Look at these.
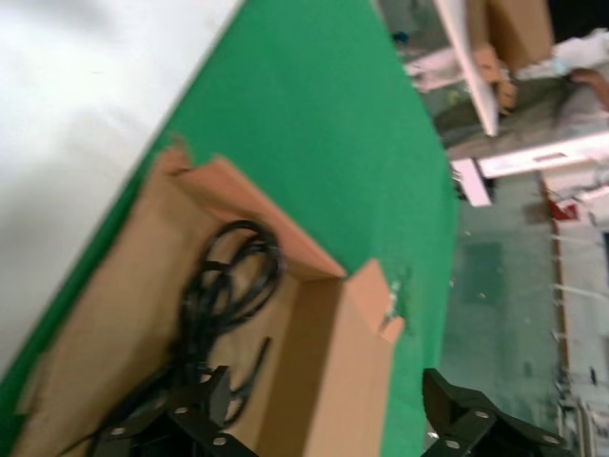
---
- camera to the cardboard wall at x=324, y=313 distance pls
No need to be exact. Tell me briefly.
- About 0.3 meters from the camera.
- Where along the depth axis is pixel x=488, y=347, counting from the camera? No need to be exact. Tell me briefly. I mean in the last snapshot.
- Roughly 3.7 meters from the viewpoint.
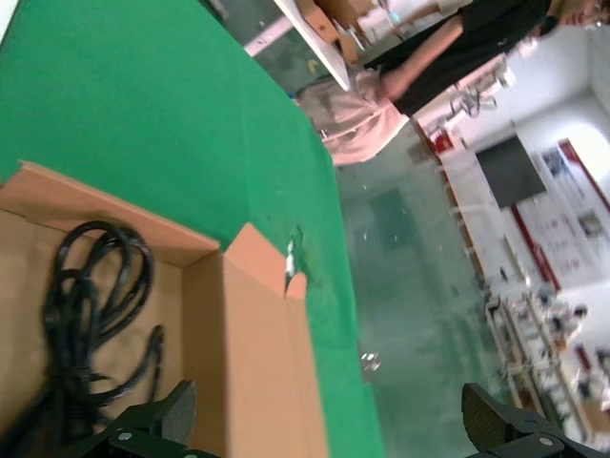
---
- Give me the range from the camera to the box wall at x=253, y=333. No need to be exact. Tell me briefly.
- I'd estimate 0.4 meters.
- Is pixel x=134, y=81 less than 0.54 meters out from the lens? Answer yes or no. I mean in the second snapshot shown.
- yes
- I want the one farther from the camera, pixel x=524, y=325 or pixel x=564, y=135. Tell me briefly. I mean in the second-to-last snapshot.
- That's pixel x=524, y=325.
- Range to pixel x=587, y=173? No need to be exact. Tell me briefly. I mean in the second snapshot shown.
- 5.5 meters, roughly.
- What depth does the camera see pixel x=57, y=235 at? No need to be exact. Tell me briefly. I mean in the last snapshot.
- I'd estimate 0.3 meters.
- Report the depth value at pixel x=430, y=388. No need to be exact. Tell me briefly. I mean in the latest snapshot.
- Around 3.3 meters.
